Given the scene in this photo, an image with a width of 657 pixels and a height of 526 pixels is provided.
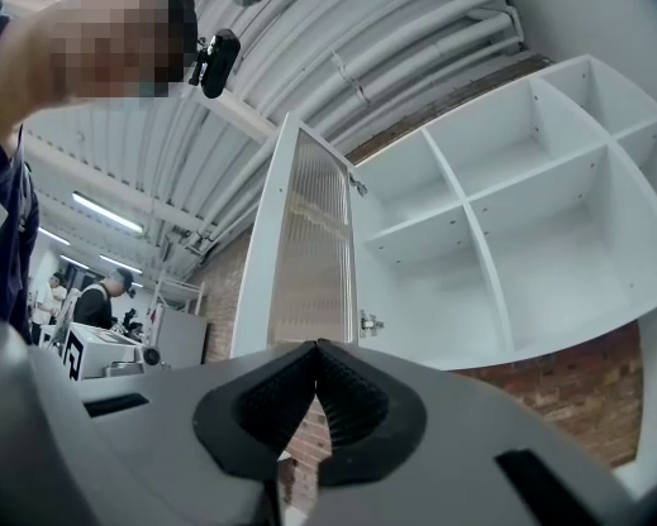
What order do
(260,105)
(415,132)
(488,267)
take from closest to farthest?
1. (488,267)
2. (415,132)
3. (260,105)

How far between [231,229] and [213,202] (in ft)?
1.71

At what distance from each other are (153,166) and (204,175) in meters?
0.65

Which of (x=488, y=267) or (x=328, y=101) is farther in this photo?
(x=328, y=101)

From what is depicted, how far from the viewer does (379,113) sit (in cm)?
92.1

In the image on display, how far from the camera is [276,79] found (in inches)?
37.84

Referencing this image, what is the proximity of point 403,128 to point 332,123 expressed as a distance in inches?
17.00

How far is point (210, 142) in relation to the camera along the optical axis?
1384mm

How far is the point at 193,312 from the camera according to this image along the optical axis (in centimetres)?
253.0

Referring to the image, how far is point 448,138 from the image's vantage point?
19.25 inches

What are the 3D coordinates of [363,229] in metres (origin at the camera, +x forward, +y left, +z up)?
(0.535, -0.102, 0.095)

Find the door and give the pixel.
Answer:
(306, 257)

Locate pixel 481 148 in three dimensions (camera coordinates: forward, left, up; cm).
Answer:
(49.7, -54.6, 38.5)

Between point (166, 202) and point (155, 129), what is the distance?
3.998ft

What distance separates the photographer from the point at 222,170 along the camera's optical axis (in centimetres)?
169.9

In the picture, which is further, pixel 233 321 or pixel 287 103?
pixel 233 321

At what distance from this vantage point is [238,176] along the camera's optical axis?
1357 millimetres

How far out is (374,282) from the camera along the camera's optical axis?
1.608 ft
